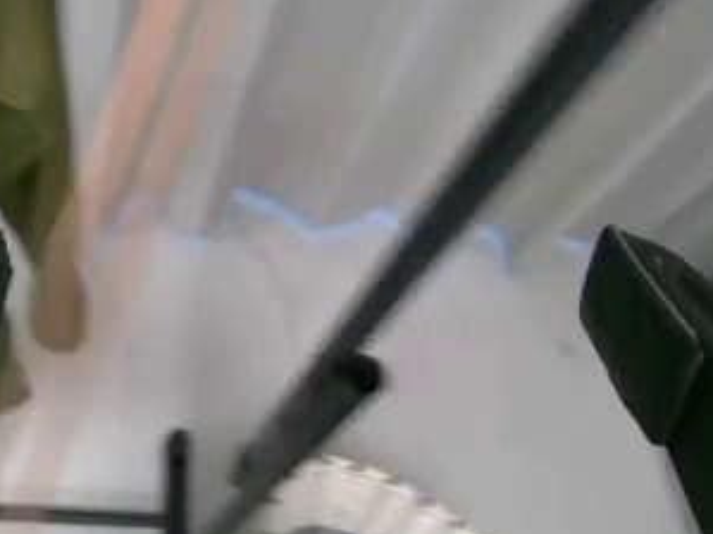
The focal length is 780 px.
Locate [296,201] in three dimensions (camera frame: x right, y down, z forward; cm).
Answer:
(-10.3, -10.9, 126.3)

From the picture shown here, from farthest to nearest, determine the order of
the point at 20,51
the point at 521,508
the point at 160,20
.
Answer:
the point at 521,508, the point at 160,20, the point at 20,51

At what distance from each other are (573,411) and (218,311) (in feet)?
2.103

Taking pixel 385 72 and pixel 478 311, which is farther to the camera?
pixel 478 311

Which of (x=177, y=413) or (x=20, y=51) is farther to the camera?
(x=177, y=413)

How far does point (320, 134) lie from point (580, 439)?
68.8 cm

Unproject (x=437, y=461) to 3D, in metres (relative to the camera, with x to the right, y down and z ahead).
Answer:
(0.121, 0.306, 1.243)

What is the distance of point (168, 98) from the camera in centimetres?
102.7

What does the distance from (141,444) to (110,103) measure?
478mm

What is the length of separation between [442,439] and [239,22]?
727mm

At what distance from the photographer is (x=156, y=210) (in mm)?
1255

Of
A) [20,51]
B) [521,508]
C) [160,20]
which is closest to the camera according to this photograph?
[20,51]

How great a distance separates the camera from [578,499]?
4.262 ft

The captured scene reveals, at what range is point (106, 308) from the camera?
116.1 centimetres

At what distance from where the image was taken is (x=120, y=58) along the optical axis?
0.915 meters

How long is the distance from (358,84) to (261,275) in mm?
382

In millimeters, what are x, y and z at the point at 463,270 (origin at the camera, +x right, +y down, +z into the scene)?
(189, 5, 1466)

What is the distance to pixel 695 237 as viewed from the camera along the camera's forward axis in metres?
1.361

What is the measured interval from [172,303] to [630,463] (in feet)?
2.684

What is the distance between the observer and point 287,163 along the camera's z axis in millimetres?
1175

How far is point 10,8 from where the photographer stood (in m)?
0.348

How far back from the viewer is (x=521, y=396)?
4.476 feet

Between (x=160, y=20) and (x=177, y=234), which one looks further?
(x=177, y=234)
